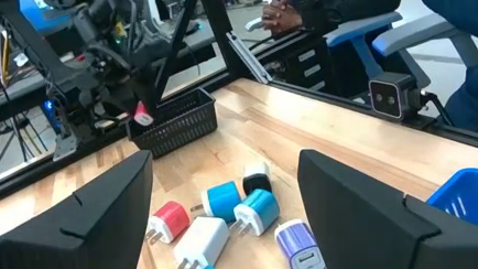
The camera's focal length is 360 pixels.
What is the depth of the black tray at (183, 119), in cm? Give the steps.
True size ~ 14.2 cm
Edge pixels: (135, 142), (214, 103)
Apparent size = sqrt((214 - 135)**2 + (142 - 103)**2) = 88 px
Distance = focal length * true size / apparent size = 360 * 14.2 / 88 = 58.1 cm
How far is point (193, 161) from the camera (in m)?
0.532
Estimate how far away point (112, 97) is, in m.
0.589
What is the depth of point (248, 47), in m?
0.798
